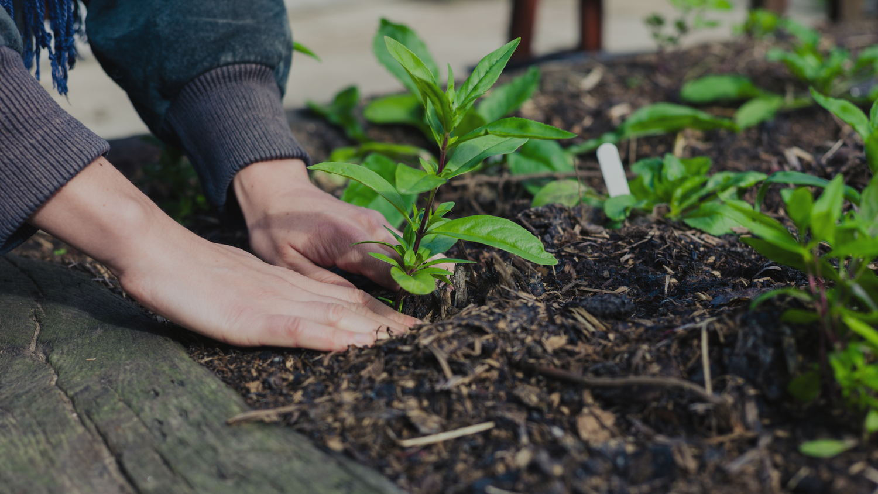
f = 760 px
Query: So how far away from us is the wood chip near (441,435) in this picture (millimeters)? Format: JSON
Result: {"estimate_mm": 360}
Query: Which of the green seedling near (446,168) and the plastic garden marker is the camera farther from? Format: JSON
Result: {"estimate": "plastic garden marker"}
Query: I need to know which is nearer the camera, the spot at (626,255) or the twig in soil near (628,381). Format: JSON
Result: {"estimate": "twig in soil near (628,381)"}
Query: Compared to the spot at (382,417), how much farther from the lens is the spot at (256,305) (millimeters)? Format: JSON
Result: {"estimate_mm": 74}
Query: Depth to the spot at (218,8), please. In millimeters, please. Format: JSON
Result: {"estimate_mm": 586}
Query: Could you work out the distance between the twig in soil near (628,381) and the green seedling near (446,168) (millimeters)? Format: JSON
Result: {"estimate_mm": 145}
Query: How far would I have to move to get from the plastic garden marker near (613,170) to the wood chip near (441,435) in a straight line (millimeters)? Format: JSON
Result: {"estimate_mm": 318}
